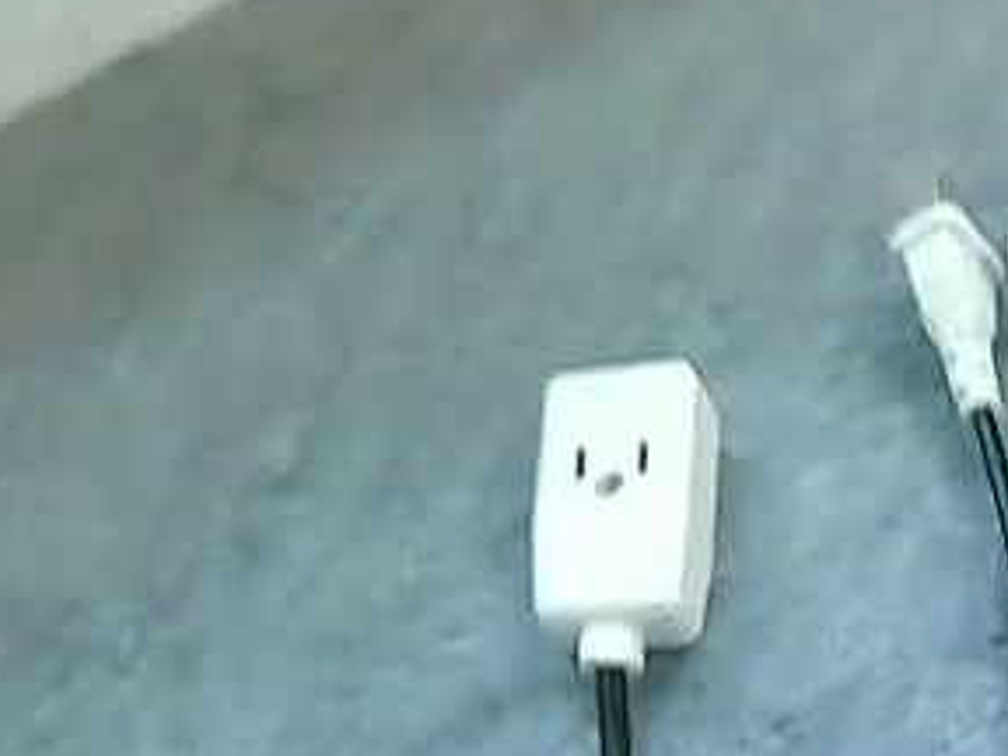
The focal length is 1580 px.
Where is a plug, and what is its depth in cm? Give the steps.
Location: (631, 432)
Edges: (533, 511), (715, 519)
Size in pixels = √((715 - 533)² + (519 - 511)²) = 182 px
True size ≈ 3.2 cm
Distance = focal length · true size / size in pixels = 1580 · 3.2 / 182 = 27.8 cm
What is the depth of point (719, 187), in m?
0.340
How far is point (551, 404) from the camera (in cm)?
29.1
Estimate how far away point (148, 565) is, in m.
0.331
